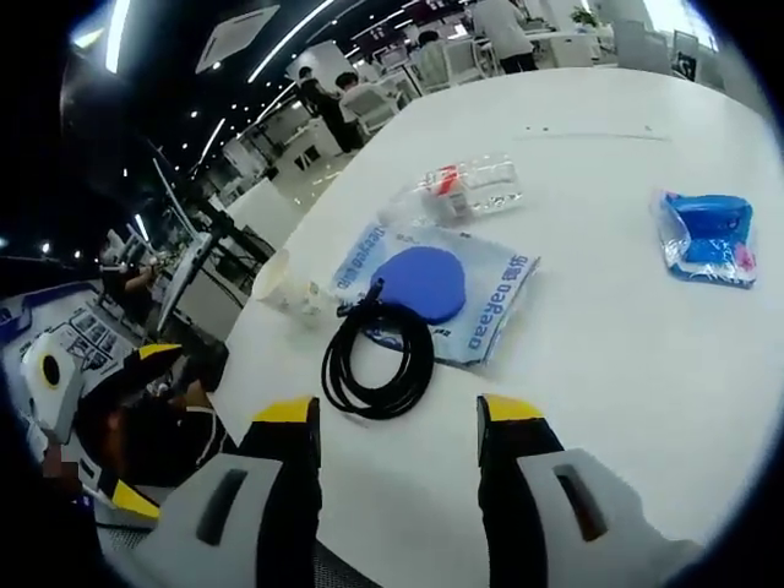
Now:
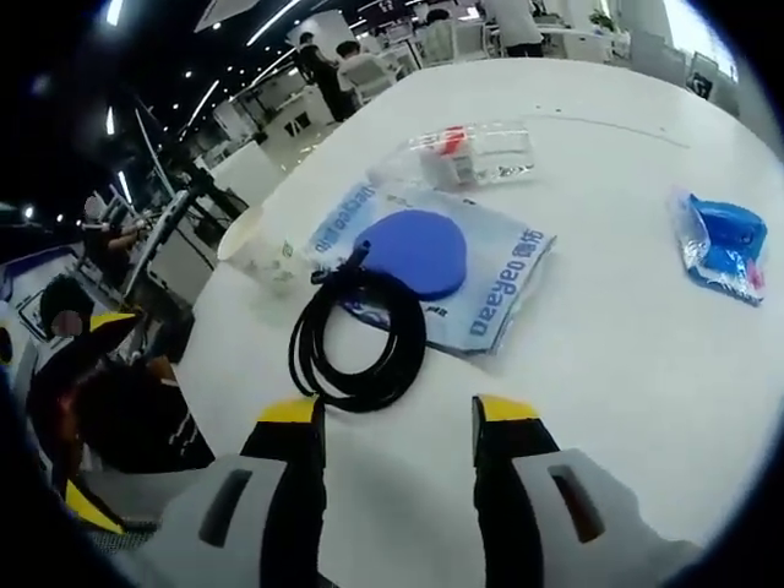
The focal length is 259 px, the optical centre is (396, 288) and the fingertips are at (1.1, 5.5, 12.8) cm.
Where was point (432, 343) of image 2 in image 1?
[439, 359]
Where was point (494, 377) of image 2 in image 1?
[493, 382]
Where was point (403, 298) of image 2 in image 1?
[414, 323]
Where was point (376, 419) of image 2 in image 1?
[393, 425]
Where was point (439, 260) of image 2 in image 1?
[442, 289]
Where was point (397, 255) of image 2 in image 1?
[408, 288]
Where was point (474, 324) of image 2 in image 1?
[471, 340]
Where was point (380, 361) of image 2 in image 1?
[397, 376]
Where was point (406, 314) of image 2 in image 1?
[416, 336]
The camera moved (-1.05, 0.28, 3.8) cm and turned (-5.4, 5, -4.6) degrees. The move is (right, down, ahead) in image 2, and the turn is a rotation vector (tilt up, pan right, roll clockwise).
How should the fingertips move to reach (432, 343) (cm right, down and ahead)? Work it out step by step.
Match in image 1: (439, 359)
Lens distortion: small
Corrected for the turn = (439, 359) rotated by (5.4, -5, 4.6) degrees = (411, 335)
Disparity in x = 411 - 432 = -21 px
Pixels from centre = 411 - 396 = 15 px
Depth = (focal length · move right - pixels from centre · move ahead) / disparity = (259 · (-1.05) - 15 · 3.8) / (-21) = (-271.95 - 57) / (-21) = -328.95 / (-21) = 15.7 cm
Right of the camera = (x - centre x) · depth / focal length = (432 - 396) · 15.7 / 259 = 2.2 cm
Down from the camera = (y - centre y) · depth / focal length = (343 - 288) · 15.7 / 259 = 3.3 cm
Offset = (right, down, depth) - fingertips = (2.2, 3.3, 15.7) - (1.1, 5.5, 12.8) = (1.1, -2.2, 2.9) cm
Is that point where the fingertips would close? no
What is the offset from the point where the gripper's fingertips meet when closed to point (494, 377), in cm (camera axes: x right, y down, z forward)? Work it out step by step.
Match in image 1: (493, 382)
Lens distortion: small
Corrected for the turn = (493, 382) rotated by (5.4, -5, 4.6) degrees = (459, 359)
Disparity in x = 459 - 494 = -35 px
Pixels from centre = 459 - 396 = 63 px
Depth = (focal length · move right - pixels from centre · move ahead) / disparity = (259 · (-1.05) - 63 · 3.8) / (-35) = (-271.95 - 239.4) / (-35) = -511.35 / (-35) = 14.6 cm
Right of the camera ≈ 6.1 cm
Down from the camera ≈ 5.6 cm
Offset = (right, down, depth) - fingertips = (6.1, 5.6, 14.6) - (1.1, 5.5, 12.8) = (5.0, 0.1, 1.8) cm
Is that point where the fingertips would close? no
